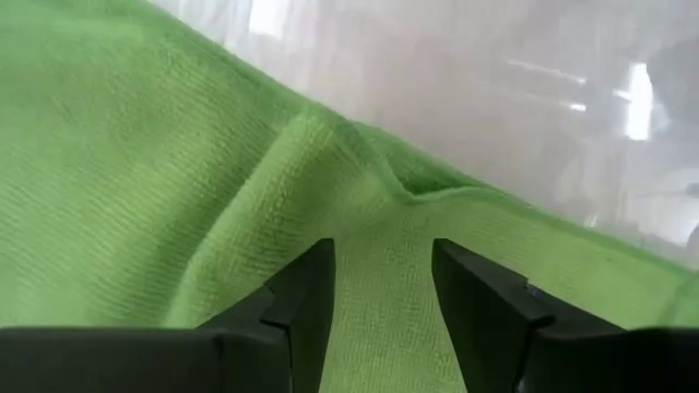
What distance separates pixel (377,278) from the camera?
Estimated at 133 millimetres.
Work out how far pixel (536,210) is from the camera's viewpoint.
Looks like 145 millimetres.
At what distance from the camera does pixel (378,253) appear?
133 millimetres or so.
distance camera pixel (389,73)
137 millimetres.
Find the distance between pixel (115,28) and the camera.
It's 128 millimetres away.
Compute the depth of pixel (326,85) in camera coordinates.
Approximately 131 millimetres.
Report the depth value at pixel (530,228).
Depth: 144 millimetres.
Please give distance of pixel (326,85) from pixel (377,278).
Looks like 75 millimetres.
